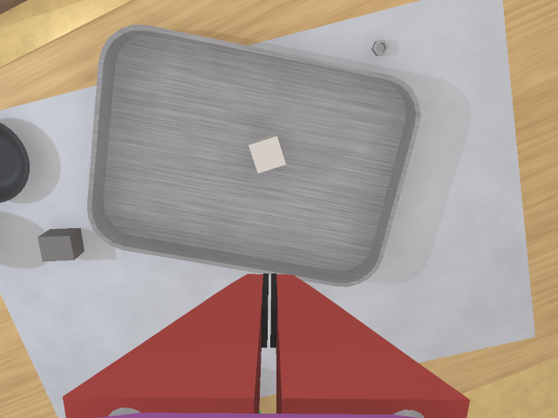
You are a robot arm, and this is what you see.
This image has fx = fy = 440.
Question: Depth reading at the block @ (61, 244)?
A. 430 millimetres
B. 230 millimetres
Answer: A

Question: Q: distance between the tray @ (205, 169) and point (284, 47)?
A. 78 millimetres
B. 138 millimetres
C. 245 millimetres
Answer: B

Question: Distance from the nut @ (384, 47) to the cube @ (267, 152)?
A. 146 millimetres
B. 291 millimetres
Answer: A

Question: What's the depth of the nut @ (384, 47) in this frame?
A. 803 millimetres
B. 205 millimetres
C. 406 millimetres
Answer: C

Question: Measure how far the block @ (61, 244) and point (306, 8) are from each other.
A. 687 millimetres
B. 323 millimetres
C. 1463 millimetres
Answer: B

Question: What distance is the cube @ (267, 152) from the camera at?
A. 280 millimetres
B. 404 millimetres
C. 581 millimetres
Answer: B

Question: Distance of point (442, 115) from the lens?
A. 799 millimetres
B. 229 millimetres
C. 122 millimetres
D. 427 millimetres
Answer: D

